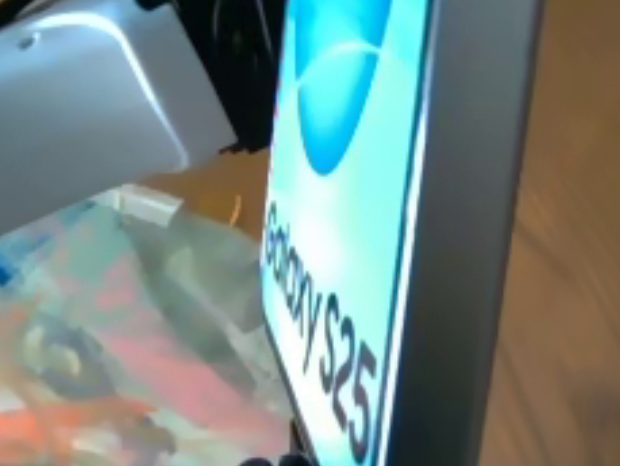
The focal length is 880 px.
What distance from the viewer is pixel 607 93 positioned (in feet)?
1.743

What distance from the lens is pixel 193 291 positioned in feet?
3.361

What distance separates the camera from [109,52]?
236mm

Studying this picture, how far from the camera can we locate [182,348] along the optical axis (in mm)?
1063

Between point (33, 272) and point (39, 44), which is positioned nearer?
point (39, 44)

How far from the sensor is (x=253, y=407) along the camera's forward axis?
44.40 inches

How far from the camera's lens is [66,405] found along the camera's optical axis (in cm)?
108.1

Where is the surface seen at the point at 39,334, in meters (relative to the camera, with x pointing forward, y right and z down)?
(1.024, -0.316, 0.118)

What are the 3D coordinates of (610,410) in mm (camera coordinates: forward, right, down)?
(455, 153, 90)

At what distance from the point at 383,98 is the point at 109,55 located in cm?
18.1

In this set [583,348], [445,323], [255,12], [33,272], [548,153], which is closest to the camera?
[445,323]

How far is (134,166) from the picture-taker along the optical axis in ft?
0.835

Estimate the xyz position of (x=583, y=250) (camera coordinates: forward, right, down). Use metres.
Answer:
(0.509, 0.156, 0.010)

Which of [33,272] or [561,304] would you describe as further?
[33,272]

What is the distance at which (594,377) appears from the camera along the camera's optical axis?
0.473 meters

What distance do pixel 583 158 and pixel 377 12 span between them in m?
0.490

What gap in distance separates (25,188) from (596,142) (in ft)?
1.235

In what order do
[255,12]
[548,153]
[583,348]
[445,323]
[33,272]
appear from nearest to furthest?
[445,323]
[255,12]
[583,348]
[548,153]
[33,272]

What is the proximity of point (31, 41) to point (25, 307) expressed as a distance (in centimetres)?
81.3

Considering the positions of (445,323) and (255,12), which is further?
(255,12)

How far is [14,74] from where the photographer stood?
0.238 metres

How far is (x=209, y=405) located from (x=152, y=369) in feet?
0.300
